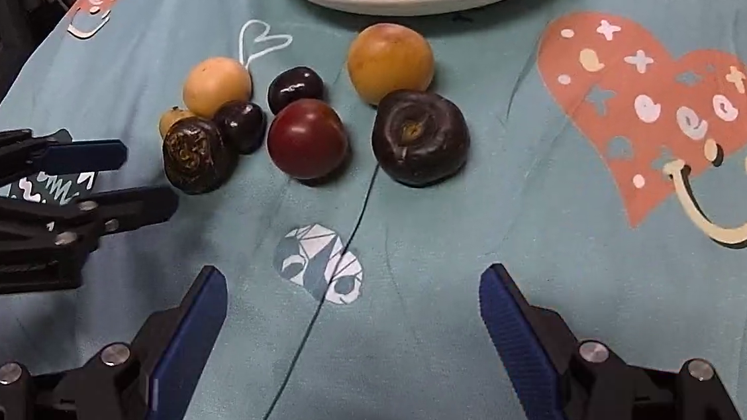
Which border of the frame, right or left, lies nearest the speckled dark fruit seen at column 194, row 157?
(1) right
(2) left
2
Viewed from the camera, which direction does the speckled dark fruit seen at column 194, row 157 move if it trades places with the dark round fruit seen at column 419, row 138: right or left?
(1) left
(2) right
2
Which of the red plum seen at column 306, row 140 or the dark round fruit seen at column 419, row 138 would come nearer the other if slid leftward in the camera's view?
(1) the dark round fruit
(2) the red plum
1
